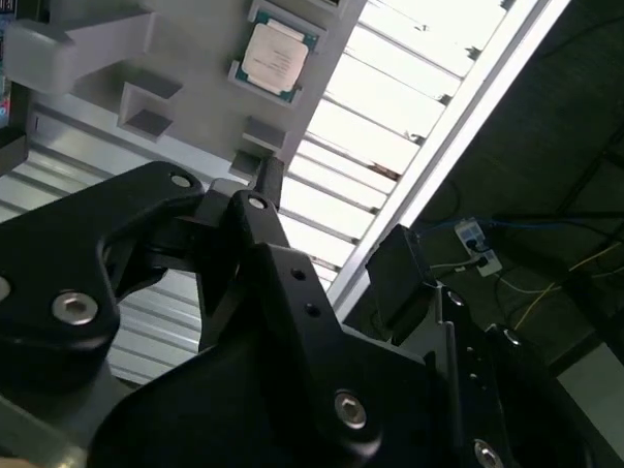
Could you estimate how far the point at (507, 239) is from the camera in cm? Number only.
133.8

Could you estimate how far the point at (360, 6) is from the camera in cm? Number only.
29.9

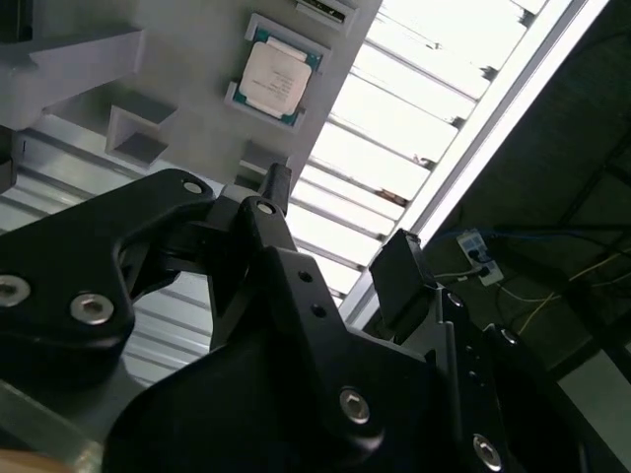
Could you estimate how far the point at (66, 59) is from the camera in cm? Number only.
19.6

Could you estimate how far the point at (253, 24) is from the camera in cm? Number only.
25.7

